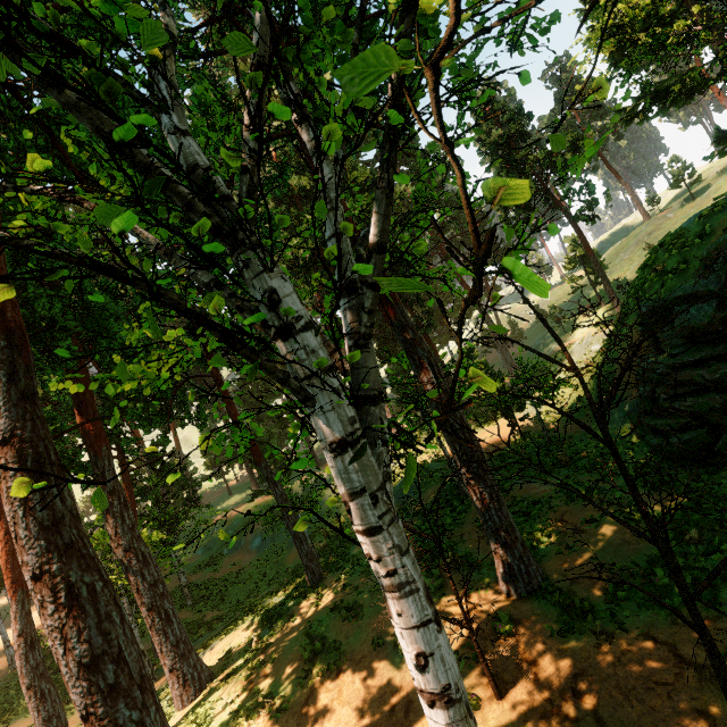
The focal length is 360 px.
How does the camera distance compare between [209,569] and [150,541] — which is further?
[209,569]

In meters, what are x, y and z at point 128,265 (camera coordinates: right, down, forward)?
(-1.36, -0.57, 2.10)

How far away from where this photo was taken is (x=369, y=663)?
9.89 metres

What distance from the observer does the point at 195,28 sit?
1332 centimetres

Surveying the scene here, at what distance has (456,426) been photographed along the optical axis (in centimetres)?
1048

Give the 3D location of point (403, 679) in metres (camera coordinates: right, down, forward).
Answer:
(1.01, 7.93, 9.11)

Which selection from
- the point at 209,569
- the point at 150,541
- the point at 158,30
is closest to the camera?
the point at 158,30

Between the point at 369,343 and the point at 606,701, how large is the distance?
8.09m

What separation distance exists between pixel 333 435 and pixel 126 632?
640 centimetres

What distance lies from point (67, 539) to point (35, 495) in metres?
0.98

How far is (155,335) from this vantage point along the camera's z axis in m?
2.16

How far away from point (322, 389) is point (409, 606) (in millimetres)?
2542

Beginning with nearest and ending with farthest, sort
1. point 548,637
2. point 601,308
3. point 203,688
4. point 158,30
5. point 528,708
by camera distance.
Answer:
1. point 158,30
2. point 528,708
3. point 548,637
4. point 203,688
5. point 601,308

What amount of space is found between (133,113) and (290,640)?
18.8 meters

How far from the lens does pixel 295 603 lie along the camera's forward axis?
48.5ft

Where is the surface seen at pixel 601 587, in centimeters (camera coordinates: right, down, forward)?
(626, 590, 955)

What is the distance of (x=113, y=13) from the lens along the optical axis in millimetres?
2055

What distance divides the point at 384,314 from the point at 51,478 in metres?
8.64

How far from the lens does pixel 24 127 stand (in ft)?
35.2

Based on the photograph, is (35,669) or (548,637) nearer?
(548,637)

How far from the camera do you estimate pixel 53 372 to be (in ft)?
38.0

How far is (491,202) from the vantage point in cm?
123

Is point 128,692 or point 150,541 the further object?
point 150,541
